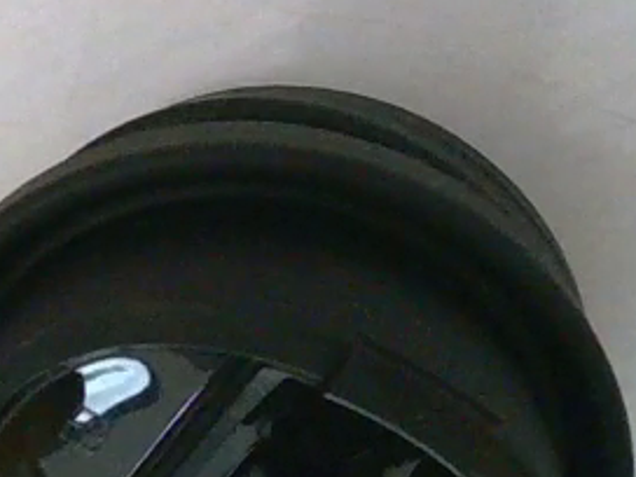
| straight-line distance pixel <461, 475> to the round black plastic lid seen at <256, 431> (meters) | 0.020 |
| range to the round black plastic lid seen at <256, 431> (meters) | 0.091 |
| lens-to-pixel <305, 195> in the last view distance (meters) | 0.099 |
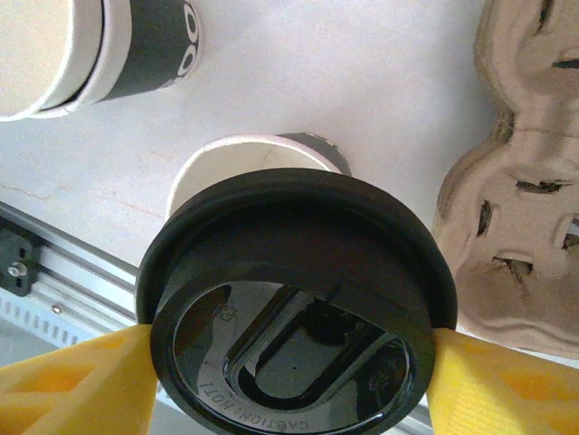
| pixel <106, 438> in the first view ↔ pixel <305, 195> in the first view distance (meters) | 0.033 |
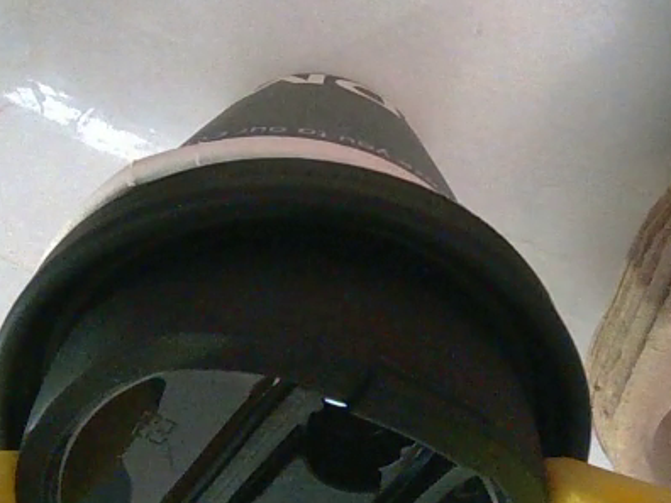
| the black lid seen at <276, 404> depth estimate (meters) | 0.078 |
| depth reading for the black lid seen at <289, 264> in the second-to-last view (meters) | 0.069 |
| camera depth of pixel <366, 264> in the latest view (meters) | 0.079 |
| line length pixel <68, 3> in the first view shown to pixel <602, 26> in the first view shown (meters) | 0.072 |
